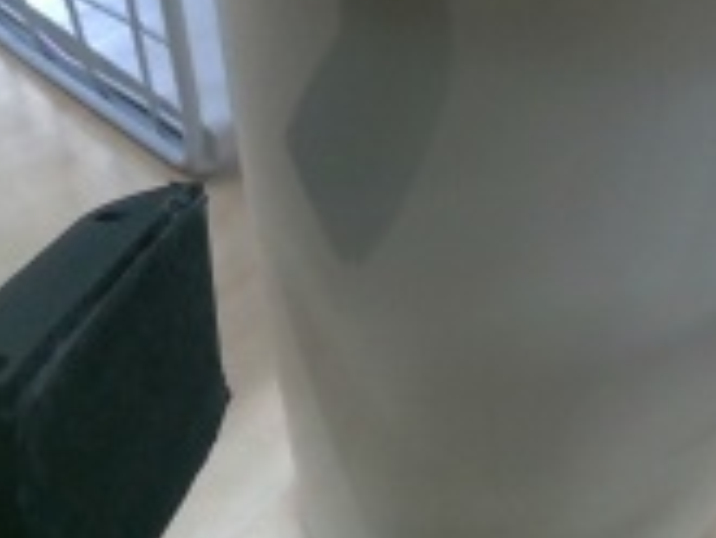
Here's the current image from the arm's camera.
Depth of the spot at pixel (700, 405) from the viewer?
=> About 11.6 centimeters.
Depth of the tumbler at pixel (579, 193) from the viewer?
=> About 8.8 centimeters.
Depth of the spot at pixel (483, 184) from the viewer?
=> About 9.0 centimeters.
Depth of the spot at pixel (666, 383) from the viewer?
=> About 11.0 centimeters.
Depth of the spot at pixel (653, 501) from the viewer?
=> About 13.1 centimeters.
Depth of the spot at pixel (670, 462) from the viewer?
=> About 12.4 centimeters.
